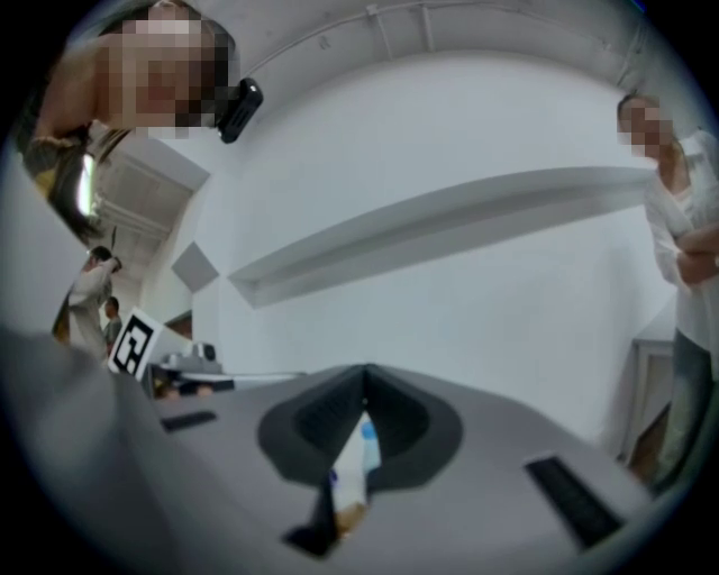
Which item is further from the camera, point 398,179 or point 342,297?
point 342,297

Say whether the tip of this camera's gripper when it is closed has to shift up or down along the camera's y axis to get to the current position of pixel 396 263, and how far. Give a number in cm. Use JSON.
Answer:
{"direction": "up", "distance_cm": 12.8}

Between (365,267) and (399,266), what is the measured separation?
12.7 centimetres

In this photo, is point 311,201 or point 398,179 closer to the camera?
point 398,179

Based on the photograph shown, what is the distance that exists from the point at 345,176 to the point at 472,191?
1.442 ft

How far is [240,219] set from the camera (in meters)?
0.738

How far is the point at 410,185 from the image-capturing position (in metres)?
0.467

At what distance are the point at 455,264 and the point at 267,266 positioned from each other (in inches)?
30.08

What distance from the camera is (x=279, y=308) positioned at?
746mm

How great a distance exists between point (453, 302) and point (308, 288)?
568 mm

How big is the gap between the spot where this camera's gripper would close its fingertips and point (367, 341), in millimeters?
505

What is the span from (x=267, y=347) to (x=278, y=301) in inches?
9.20

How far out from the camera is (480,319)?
0.482 m

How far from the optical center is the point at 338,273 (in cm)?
67.4

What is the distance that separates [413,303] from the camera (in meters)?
0.560

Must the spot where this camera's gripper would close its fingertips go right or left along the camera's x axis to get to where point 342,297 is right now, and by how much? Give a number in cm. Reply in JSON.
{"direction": "left", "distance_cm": 7.2}

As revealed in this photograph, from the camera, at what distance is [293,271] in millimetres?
752

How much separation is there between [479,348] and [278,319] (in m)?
0.821

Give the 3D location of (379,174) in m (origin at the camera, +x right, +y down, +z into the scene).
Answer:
(0.056, -0.367, 0.511)

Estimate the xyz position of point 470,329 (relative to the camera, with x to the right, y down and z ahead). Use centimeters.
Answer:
(34.9, 14.8, 48.7)

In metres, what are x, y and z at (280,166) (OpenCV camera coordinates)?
(-0.423, -0.603, 0.720)

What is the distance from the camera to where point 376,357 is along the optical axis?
0.566 m

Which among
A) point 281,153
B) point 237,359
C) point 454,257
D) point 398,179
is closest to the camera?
point 398,179

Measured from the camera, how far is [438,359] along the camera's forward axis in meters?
0.501

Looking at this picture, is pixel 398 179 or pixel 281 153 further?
pixel 281 153

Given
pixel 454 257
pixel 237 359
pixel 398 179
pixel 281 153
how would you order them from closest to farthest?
pixel 398 179
pixel 454 257
pixel 237 359
pixel 281 153

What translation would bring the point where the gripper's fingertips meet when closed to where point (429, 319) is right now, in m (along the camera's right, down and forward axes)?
(0.230, 0.065, 0.429)
